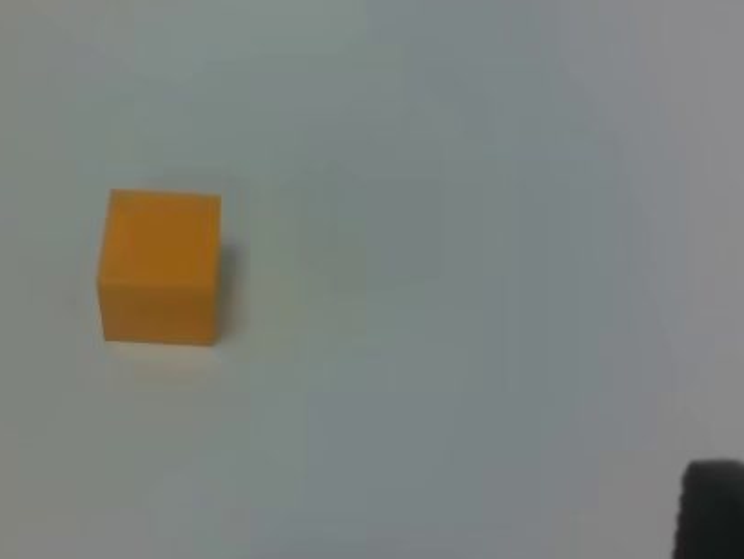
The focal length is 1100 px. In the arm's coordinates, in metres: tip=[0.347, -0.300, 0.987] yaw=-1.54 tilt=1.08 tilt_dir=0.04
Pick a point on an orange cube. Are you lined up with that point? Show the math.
Orange cube: at (160, 265)
Spot straight below the gripper: below the picture
Gap right in the picture ≈ -0.028 m
Gap up in the picture ≈ 0.182 m
Picture right, in the arm's axes = (cos(yaw), sin(yaw)) = (cos(-1.54), sin(-1.54)) = (0.031, -1.000)
Picture up, in the arm's axes = (-sin(yaw), cos(yaw)) = (1.000, 0.031)
Move = gap right · picture right + gap up · picture up = -0.028 · (0.031, -1.000) + 0.182 · (1.000, 0.031) = (0.181, 0.034) m
Goal = tip + move = (0.347, -0.300) + (0.181, 0.034) = (0.528, -0.266) m
Length of the move = √(0.181² + 0.034²) = 0.184 m
Lined up (within 0.02 m)? 0.184 ≥ 0.02, so no
